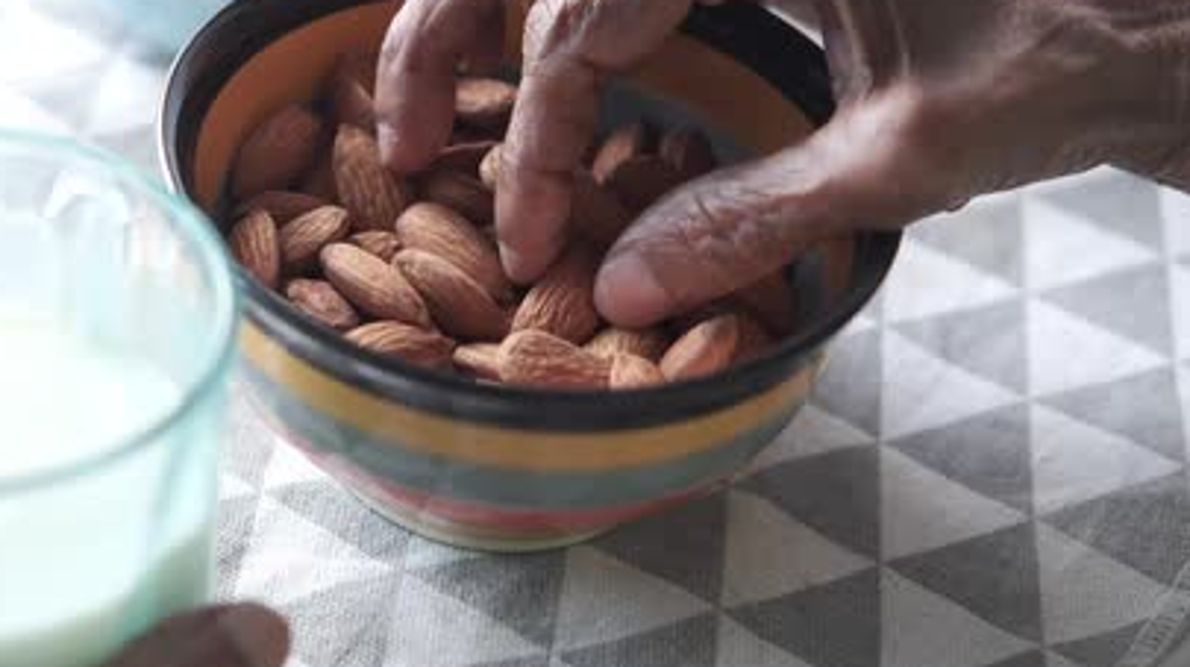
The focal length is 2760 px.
How broad is the colorful painted bowl at (468, 421)? Report lengths in centimeters. Round it.

11 cm

So how far away from us is the colorful painted bowl at (468, 421) in this picture? Report lengths in centimeters. Round it.

41 cm

How much does the almond at (374, 286) measure along its longest side? Report lengths in centimeters. Round it.

2 cm

Tell me how far it is between the colorful painted bowl at (468, 421) and the almond at (374, 286). Report lengths in centimeters. Round it.

6 cm

